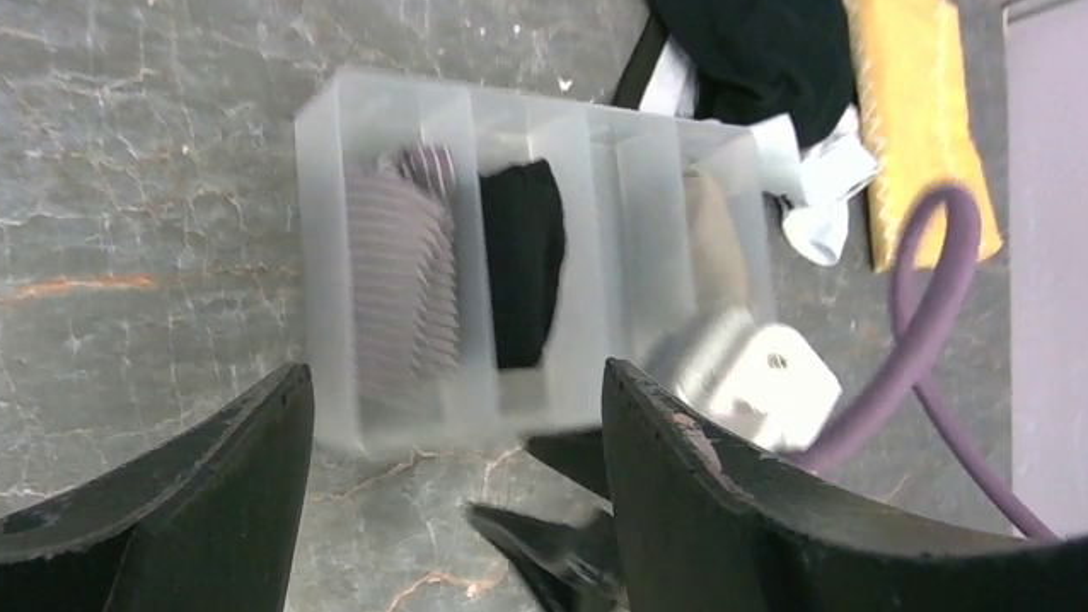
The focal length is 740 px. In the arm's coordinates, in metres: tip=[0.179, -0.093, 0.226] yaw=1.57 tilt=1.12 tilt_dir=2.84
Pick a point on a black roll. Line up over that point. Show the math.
Black roll: pixel (524, 261)
Going straight down, the gripper lands at: (210, 395)
Offset right in the picture ~ 0.139 m
Offset up in the picture ~ 0.066 m
Picture right, in the arm's axes = (cos(yaw), sin(yaw)) = (cos(1.57), sin(1.57)) = (0.001, 1.000)
Picture up, in the arm's axes = (-sin(yaw), cos(yaw)) = (-1.000, 0.001)
Move = offset right * picture right + offset up * picture up = 0.139 * (0.001, 1.000) + 0.066 * (-1.000, 0.001) = (-0.066, 0.139) m
Goal = tip + move = (0.179, -0.093) + (-0.066, 0.139) = (0.113, 0.046) m
Length of the move = sqrt((-0.066)**2 + 0.139**2) = 0.154 m
Lined up before the move (within 0.02 m)? 0.154 >= 0.02, so no
